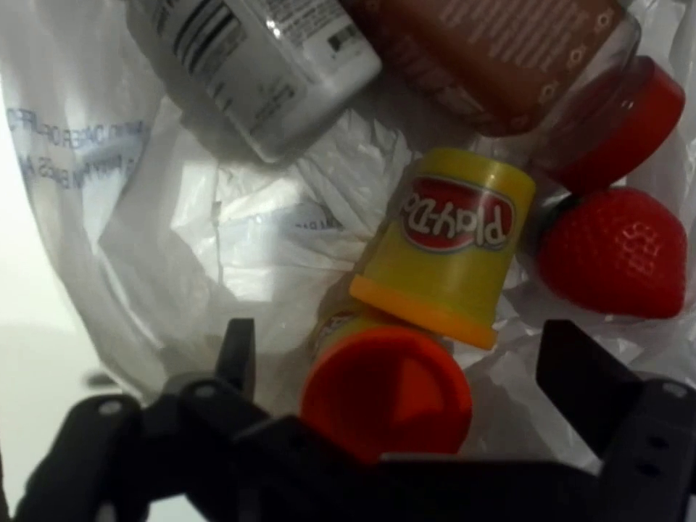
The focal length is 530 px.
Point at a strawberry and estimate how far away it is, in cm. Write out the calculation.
Pixel: (616, 253)
Edges: (606, 313), (620, 188)
Apparent size = √((620 − 606)² + (313 − 188)²) = 126 px
Real size ≈ 4.2 cm
Distance from the camera = focal length × real size ÷ apparent size = 530 × 4.2 ÷ 126 = 17.7 cm
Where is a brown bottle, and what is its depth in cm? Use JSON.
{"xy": [485, 64], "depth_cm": 15.0}
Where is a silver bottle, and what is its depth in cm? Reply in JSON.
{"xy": [261, 73], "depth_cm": 14.2}
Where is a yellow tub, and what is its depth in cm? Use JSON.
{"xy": [449, 246], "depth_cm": 16.3}
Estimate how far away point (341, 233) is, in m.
0.19
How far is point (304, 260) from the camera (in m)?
0.20
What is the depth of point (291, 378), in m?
0.20
